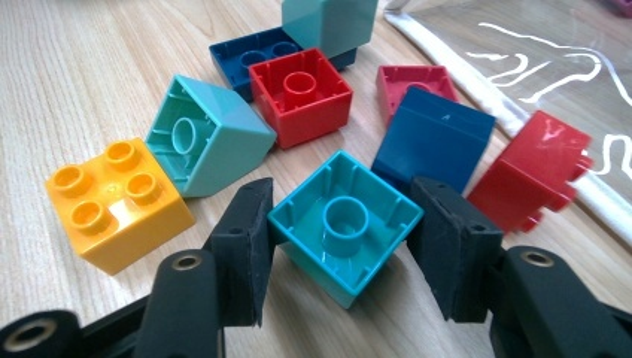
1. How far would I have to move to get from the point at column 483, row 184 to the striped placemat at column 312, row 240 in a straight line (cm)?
I can't spot any striped placemat.
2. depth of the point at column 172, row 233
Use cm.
about 11 cm
